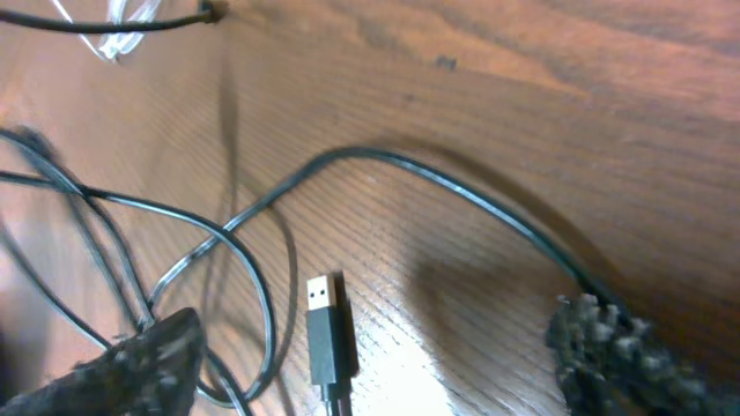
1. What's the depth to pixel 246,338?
Around 17.6 cm
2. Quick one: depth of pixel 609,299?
Around 9.7 cm
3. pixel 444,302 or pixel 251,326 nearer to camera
Pixel 444,302
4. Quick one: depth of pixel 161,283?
Around 23.1 cm
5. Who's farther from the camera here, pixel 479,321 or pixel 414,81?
Pixel 414,81
